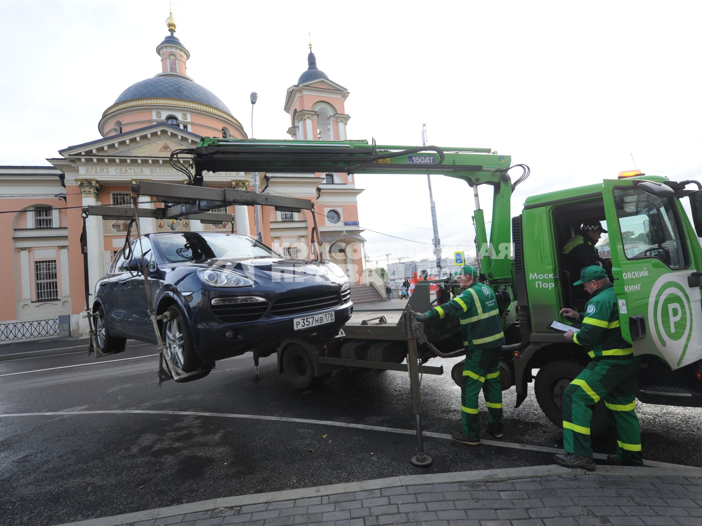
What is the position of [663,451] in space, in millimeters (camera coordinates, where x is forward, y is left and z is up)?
(3515, -2808, -1696)

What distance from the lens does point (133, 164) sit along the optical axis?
23191 mm

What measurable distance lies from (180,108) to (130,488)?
3176 cm

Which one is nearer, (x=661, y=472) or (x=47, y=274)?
(x=661, y=472)

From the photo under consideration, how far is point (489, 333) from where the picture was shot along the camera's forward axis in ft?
12.6

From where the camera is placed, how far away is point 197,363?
3.82 metres

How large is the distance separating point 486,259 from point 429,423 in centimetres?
219

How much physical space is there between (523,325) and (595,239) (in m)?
1.27

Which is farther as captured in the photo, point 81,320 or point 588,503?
point 81,320

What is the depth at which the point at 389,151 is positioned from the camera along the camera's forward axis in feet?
18.2

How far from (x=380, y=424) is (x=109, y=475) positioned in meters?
2.75

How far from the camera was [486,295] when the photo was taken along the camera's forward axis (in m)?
3.94

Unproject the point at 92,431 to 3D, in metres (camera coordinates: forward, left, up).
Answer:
(5.10, 3.30, -2.15)

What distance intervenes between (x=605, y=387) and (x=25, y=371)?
13.6 m

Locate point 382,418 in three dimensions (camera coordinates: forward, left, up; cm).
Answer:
(481, -39, -189)

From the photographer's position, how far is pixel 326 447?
403 centimetres

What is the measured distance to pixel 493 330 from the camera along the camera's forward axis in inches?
152

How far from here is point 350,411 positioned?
5.12m

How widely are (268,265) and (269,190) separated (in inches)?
933

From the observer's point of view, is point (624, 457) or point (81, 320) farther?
point (81, 320)

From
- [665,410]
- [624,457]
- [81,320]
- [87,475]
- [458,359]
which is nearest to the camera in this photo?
[624,457]

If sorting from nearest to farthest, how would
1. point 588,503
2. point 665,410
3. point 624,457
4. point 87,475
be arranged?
point 588,503 → point 624,457 → point 87,475 → point 665,410

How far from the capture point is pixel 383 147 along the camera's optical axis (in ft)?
18.2
